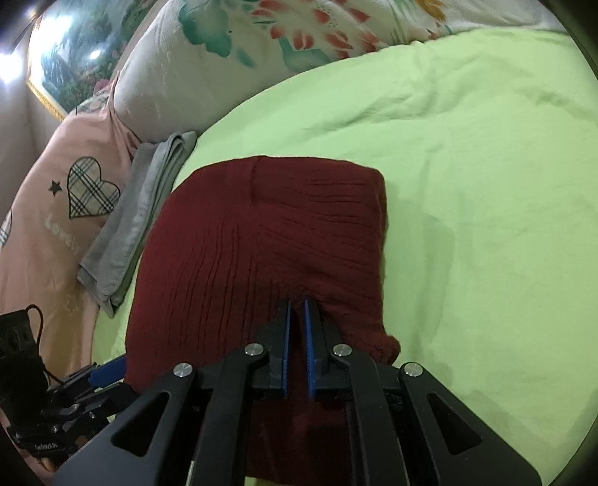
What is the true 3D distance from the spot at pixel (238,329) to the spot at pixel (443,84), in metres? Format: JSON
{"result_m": 0.308}
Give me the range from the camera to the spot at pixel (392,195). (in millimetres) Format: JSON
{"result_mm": 172}
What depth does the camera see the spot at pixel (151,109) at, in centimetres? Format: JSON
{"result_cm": 46.5}
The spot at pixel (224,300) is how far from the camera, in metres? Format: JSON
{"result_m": 0.119}
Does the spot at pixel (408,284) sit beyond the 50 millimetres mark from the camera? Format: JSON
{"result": true}
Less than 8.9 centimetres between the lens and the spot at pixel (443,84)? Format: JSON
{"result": false}
